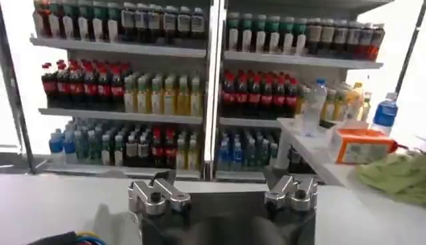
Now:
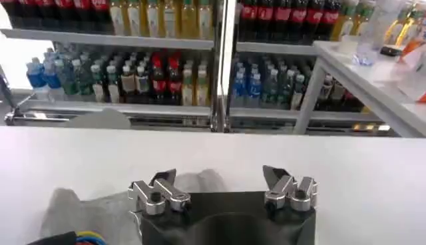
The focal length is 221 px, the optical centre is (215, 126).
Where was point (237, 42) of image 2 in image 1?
[220, 118]
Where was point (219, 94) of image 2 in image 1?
[206, 159]
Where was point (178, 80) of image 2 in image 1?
[172, 147]
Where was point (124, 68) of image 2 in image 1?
[130, 137]
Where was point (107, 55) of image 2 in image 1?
[116, 127]
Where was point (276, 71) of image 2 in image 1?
[253, 140]
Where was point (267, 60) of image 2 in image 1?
[246, 131]
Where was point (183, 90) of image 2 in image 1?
[177, 156]
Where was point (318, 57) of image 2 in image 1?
[281, 130]
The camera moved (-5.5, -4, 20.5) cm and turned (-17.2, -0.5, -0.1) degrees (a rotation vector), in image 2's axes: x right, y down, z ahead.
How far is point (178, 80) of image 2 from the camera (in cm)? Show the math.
Same point in image 1: (172, 147)
Lens distortion: small
Corrected for the turn = (172, 147) rotated by (17.2, 0.5, 0.1) degrees = (173, 80)
Disparity in x = 173 − 178 = -5 px, too small to triangulate
Estimated depth ≈ 105.4 cm
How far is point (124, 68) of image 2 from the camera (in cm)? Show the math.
Same point in image 1: (130, 137)
Lens distortion: small
Corrected for the turn = (130, 137) rotated by (17.2, 0.5, 0.1) degrees = (130, 69)
Disparity in x = 130 − 124 = 6 px, too small to triangulate
Estimated depth ≈ 103.0 cm
